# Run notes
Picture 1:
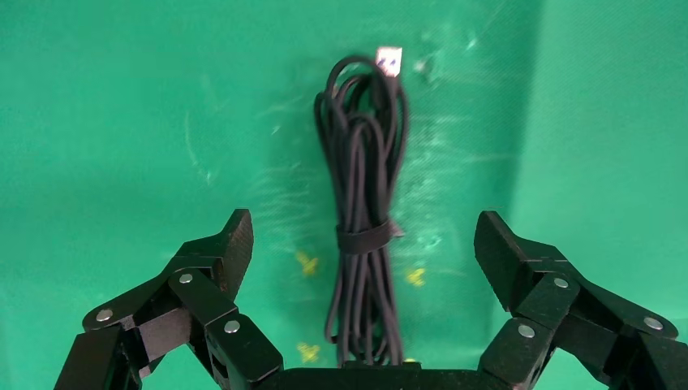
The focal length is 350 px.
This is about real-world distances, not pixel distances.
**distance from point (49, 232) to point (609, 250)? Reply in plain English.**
Somewhere around 343 millimetres.

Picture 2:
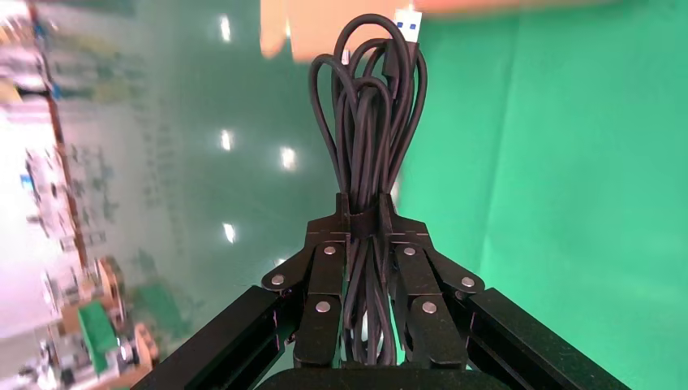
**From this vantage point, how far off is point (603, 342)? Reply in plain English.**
Roughly 313 millimetres from the viewpoint.

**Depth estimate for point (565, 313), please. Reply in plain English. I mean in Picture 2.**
Approximately 330 millimetres.

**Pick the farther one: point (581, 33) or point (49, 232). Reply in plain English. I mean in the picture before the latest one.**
Point (49, 232).

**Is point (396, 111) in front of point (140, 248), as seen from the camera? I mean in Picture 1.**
yes

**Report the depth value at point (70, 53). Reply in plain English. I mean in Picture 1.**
202 millimetres, roughly.

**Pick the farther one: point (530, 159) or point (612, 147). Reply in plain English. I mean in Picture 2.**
Farther: point (530, 159)

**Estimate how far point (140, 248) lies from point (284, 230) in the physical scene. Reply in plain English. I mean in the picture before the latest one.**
Close to 99 millimetres.

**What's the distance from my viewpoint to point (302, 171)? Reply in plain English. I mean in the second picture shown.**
It's roughly 546 millimetres from the lens.

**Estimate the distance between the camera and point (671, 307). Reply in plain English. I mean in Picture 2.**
Somewhere near 276 millimetres.

